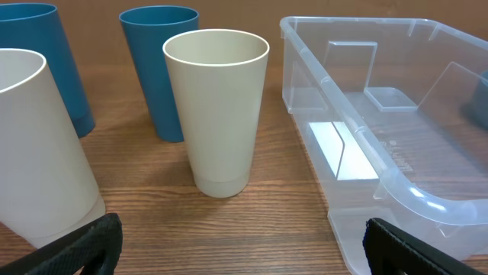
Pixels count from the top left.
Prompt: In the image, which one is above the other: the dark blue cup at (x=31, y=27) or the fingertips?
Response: The dark blue cup at (x=31, y=27).

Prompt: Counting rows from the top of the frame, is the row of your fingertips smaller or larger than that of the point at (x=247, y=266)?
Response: Smaller.

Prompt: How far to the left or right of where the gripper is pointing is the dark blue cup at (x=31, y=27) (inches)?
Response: left: 8.9

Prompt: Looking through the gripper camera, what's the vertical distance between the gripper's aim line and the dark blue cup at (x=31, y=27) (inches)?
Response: up: 2.5

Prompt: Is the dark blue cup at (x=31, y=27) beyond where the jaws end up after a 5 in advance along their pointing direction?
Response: Yes.

